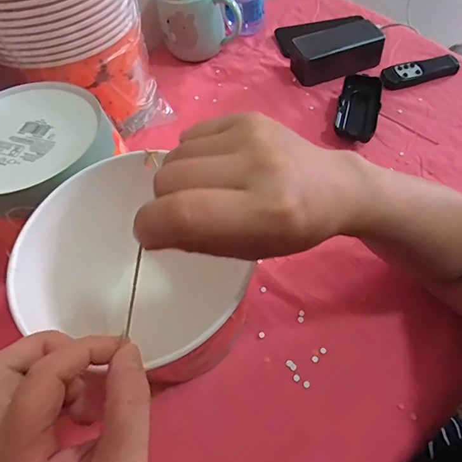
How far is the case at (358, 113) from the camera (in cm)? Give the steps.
Opposite edges: (365, 74), (351, 142)
Real size across the line of sight ≈ 9.1 cm
Apparent size = √((365 − 351)² + (142 − 74)²) = 69 px
Focal length ≈ 390 px
Distance = focal length × real size / apparent size = 390 × 9.1 / 69 = 51.4 cm
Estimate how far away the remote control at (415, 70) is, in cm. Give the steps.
Opposite edges: (381, 80), (458, 61)
Real size across the line of sight ≈ 11.6 cm
Apparent size = √((458 − 381)² + (80 − 61)²) = 79 px
Distance = focal length × real size / apparent size = 390 × 11.6 / 79 = 57.3 cm
